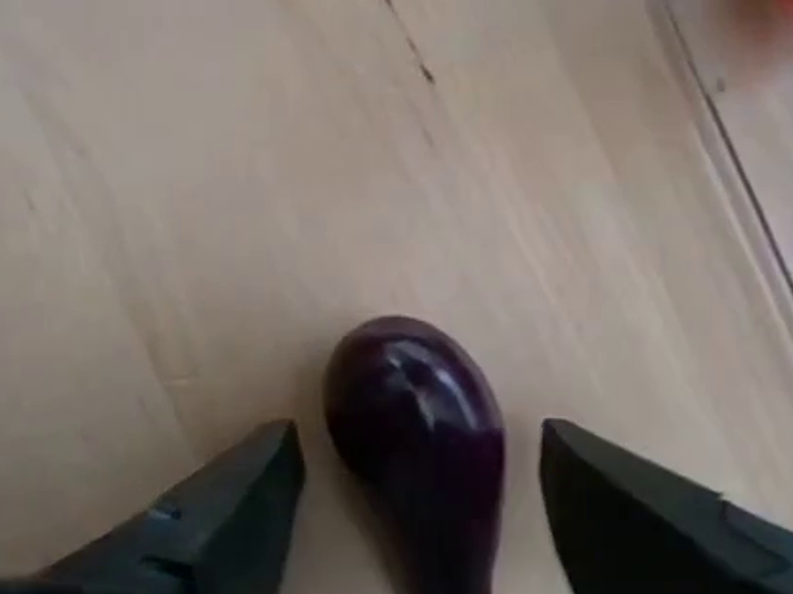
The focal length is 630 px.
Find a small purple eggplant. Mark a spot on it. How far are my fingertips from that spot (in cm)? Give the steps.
Where the fingertips would meet: at (416, 448), depth ~ 10.9 cm
Small purple eggplant: at (419, 449), depth ~ 9.2 cm
Ahead = object depth - fingertip depth = 9.2 - 10.9 = -1.7 cm
Right of the fingertips ~ -0.1 cm
Down from the fingertips ~ -0.3 cm
Total distance = sqrt(ahead**2 + right**2 + down**2) = sqrt((-1.7)**2 + (-0.1)**2 + (-0.3)**2) = 1.7 cm
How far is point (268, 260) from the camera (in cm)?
10.6
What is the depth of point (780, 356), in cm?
12.2
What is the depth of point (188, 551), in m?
0.063
